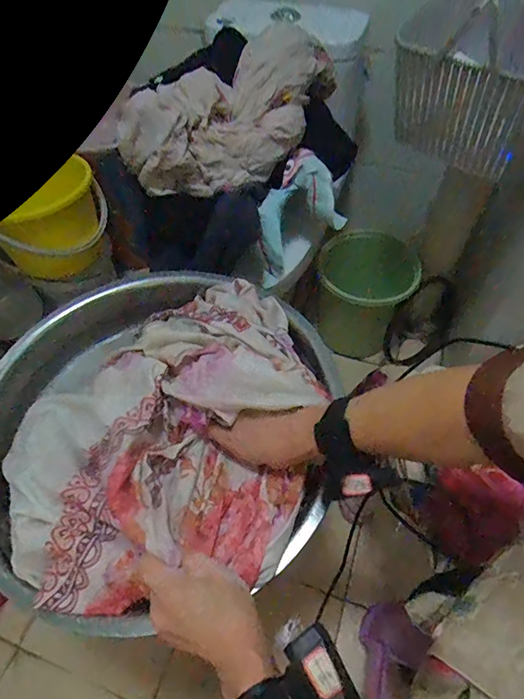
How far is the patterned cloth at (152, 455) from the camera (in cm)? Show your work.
Endpoints: (245, 280), (245, 583)
True span ≈ 34.9 cm
Span in the image = 583 - 280 = 303 px
Focal length ≈ 440 px
Depth = focal length × true span / span in the image = 440 × 34.9 / 303 = 50.7 cm
